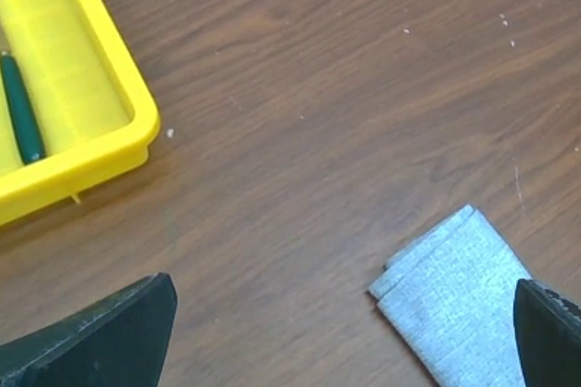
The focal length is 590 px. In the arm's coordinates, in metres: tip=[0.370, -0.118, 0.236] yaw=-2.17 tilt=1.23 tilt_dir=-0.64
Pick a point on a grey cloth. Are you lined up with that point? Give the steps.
Grey cloth: pixel (443, 291)
Spot straight below the gripper: (309, 374)
Gap right in the picture ~ 0.078 m
Gap up in the picture ~ 0.047 m
Picture right, in the arm's axes = (cos(yaw), sin(yaw)) = (cos(-2.17), sin(-2.17)) = (-0.564, -0.826)
Picture up, in the arm's axes = (-sin(yaw), cos(yaw)) = (0.826, -0.564)
Move = gap right * picture right + gap up * picture up = 0.078 * (-0.564, -0.826) + 0.047 * (0.826, -0.564) = (-0.005, -0.091) m
Goal = tip + move = (0.370, -0.118) + (-0.005, -0.091) = (0.365, -0.209) m
Length of the move = sqrt((-0.005)**2 + (-0.091)**2) = 0.091 m
Lined up (within 0.02 m)? 0.091 >= 0.02, so no
